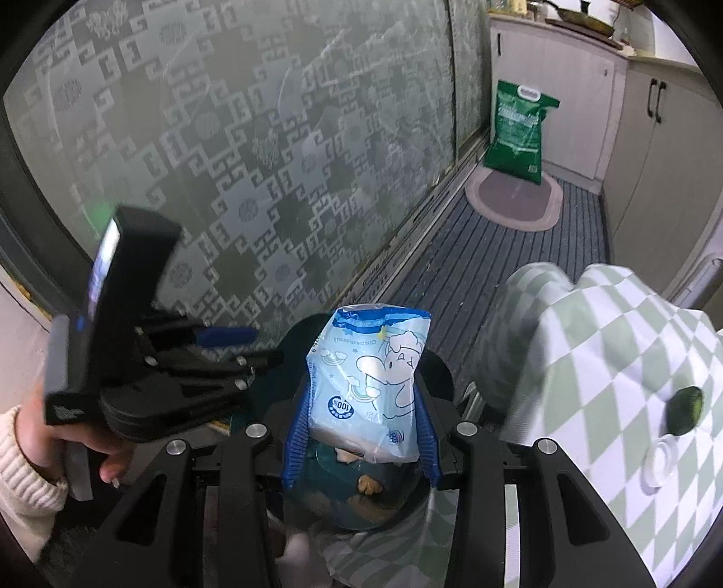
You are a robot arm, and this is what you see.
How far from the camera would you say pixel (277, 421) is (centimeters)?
8 centimeters
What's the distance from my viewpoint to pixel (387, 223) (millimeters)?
603 millimeters
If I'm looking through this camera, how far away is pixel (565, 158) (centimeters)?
85 centimeters
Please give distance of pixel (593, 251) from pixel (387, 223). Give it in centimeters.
74 centimeters
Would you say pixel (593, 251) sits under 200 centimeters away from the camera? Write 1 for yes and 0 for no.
1
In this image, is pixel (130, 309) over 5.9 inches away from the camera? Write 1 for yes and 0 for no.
0
